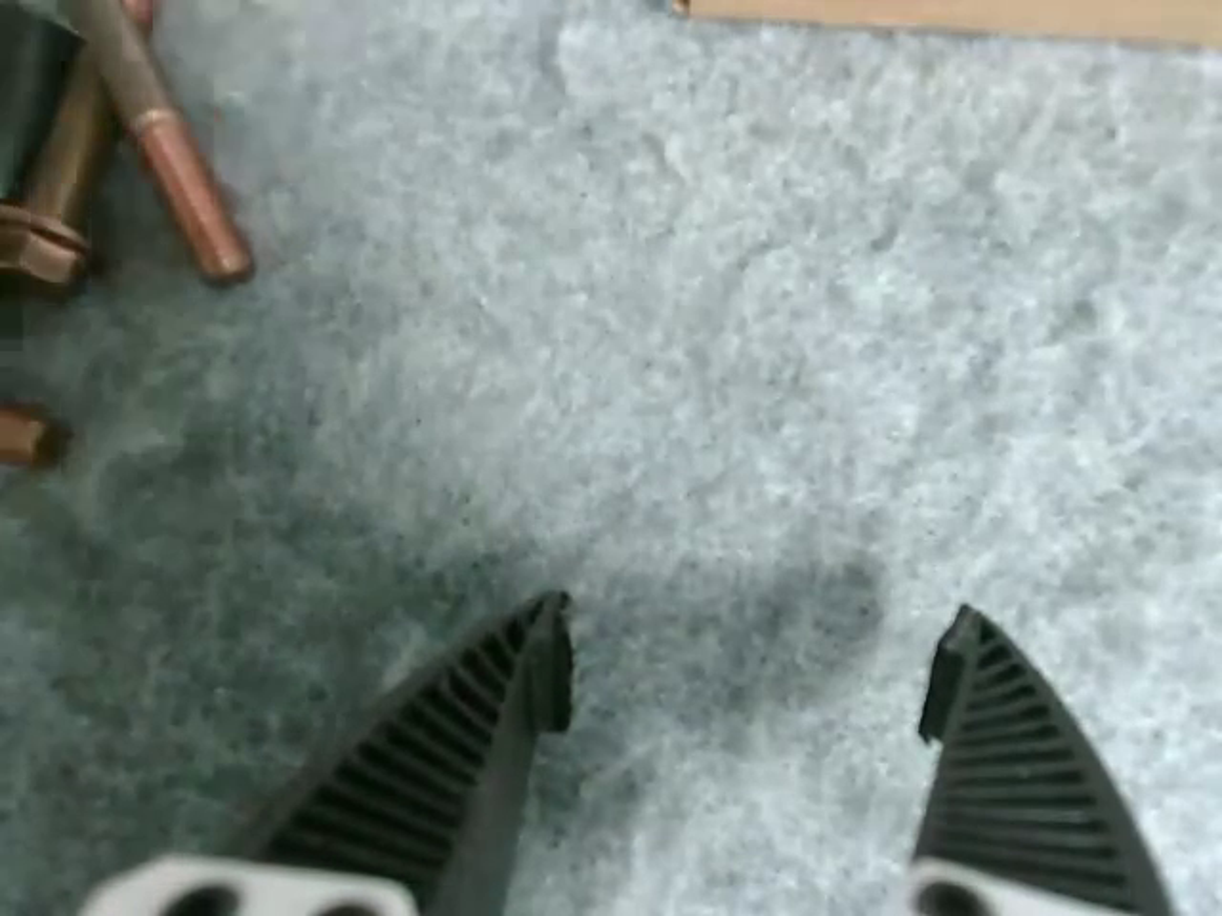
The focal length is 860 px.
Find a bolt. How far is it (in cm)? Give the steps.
Position in the image: (44, 247)
Endpoints: (32, 290), (86, 46)
Apparent size = sqrt((86 - 32)^2 + (290 - 46)^2) = 250 px
Actual size ≈ 4.4 cm
Distance = focal length * actual size / apparent size = 860 * 4.4 / 250 = 15.1 cm
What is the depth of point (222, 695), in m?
0.141
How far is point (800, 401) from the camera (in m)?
0.141
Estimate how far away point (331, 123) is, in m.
0.155
